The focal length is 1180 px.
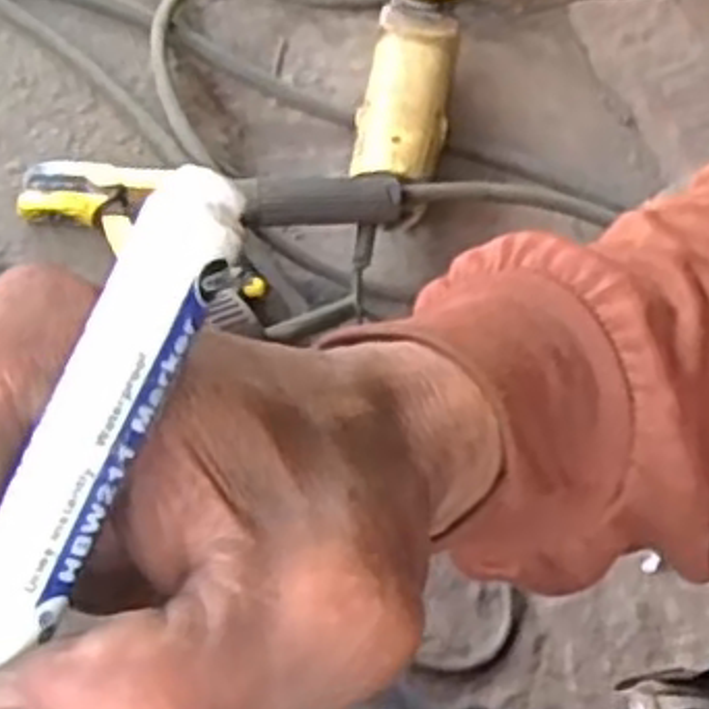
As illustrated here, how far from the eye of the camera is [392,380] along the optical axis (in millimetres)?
226

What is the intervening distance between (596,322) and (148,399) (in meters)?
0.12

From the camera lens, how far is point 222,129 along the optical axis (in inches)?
34.70

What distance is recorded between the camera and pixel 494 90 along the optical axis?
3.226 ft

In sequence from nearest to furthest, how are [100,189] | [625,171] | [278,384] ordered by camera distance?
[278,384] < [100,189] < [625,171]

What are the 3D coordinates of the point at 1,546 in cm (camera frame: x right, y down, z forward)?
(-5.0, 2.7, 16.4)

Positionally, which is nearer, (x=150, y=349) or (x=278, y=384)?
(x=150, y=349)

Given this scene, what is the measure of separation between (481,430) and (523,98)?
0.80 metres

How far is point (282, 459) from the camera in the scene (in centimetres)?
18.3

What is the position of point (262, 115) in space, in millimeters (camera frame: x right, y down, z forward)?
(-74, -192, 932)

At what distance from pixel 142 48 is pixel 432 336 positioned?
0.71 metres

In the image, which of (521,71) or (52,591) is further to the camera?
(521,71)

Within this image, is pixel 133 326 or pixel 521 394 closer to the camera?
pixel 133 326

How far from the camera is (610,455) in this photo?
259mm

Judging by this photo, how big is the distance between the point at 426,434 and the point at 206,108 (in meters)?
0.71

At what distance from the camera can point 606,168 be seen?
3.051ft

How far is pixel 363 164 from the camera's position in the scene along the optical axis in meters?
0.81

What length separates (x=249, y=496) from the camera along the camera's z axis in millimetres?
177

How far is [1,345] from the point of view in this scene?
0.564ft

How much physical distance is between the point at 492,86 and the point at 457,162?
133 millimetres

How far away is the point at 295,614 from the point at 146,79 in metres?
0.76

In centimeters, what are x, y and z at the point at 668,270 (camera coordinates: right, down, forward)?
(7.3, -2.0, 28.3)

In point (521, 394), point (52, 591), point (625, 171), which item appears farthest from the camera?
point (625, 171)
